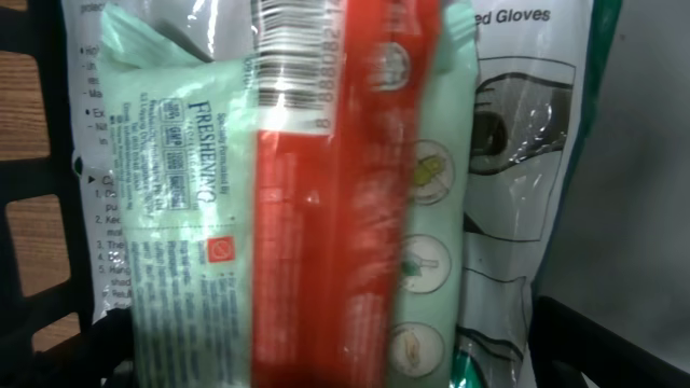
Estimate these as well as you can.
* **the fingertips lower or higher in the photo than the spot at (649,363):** Higher
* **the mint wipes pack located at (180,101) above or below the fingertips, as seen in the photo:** Above
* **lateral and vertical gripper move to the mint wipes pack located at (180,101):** Left: 1.4 inches and up: 2.3 inches
